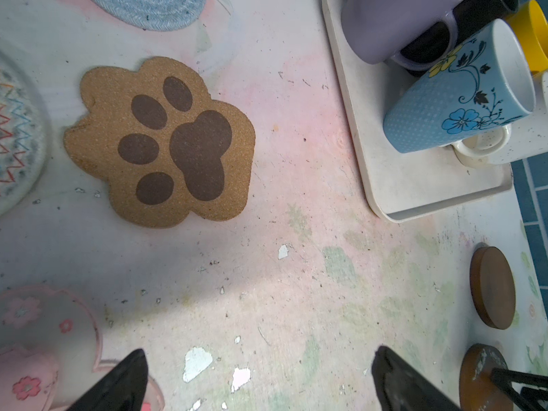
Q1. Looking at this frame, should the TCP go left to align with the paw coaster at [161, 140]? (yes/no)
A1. yes

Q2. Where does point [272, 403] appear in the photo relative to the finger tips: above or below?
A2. below

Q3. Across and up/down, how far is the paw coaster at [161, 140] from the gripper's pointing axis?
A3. left by 6.6 centimeters; up by 6.4 centimeters

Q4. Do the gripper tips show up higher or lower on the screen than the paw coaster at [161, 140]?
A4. lower

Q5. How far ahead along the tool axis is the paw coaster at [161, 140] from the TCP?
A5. about 10.7 centimeters

